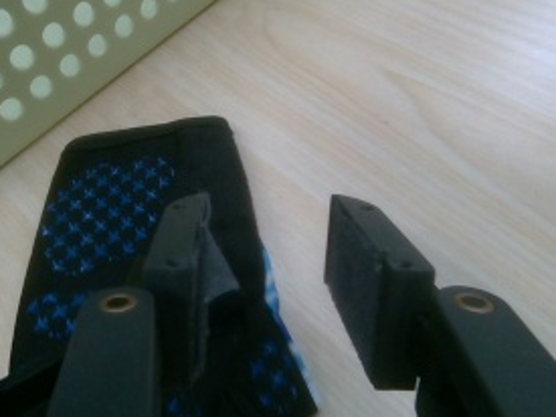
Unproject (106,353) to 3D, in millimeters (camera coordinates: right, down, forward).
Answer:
(-23, 20, 57)

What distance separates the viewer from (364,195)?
0.544 ft

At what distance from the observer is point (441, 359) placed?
68 mm

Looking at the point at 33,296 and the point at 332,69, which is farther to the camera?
the point at 332,69

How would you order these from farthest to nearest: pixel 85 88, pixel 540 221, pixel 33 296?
1. pixel 85 88
2. pixel 540 221
3. pixel 33 296

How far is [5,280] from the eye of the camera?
15.1cm

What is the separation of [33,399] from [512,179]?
0.17 metres

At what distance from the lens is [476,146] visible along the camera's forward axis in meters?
0.17

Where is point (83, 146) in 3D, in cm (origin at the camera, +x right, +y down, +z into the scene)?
(-7.8, -2.5, 16.9)

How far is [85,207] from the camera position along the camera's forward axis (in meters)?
0.15

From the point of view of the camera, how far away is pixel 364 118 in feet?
0.60

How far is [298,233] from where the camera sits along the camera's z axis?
0.16 meters

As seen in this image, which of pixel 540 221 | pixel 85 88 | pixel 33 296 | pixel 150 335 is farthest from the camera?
pixel 85 88

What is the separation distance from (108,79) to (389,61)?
127 millimetres

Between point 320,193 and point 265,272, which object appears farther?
point 320,193

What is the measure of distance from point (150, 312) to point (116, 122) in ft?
0.46

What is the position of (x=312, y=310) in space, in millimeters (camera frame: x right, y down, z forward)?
(11, 33, 145)

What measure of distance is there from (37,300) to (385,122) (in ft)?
0.47

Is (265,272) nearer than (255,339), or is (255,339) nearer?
(255,339)

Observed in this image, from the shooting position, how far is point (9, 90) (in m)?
0.16

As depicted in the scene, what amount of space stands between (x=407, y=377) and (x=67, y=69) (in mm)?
168

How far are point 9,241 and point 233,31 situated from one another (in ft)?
0.46

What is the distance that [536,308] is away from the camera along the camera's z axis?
14.5 centimetres
